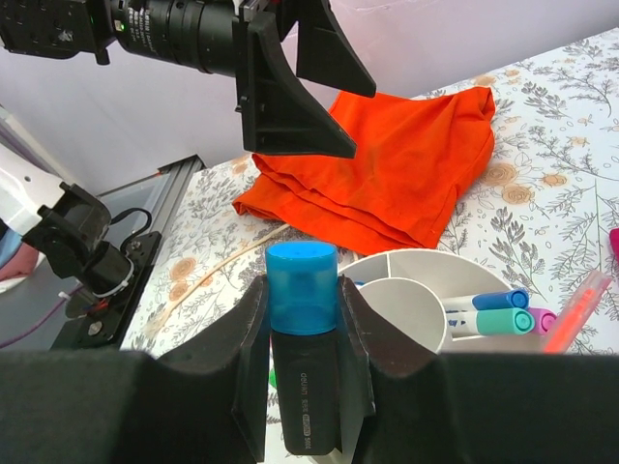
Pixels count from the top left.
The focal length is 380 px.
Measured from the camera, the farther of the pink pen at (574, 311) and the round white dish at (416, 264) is the round white dish.
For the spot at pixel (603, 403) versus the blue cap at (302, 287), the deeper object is the blue cap at (302, 287).
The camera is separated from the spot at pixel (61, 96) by 26 inches.
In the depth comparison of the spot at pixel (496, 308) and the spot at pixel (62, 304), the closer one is the spot at pixel (496, 308).
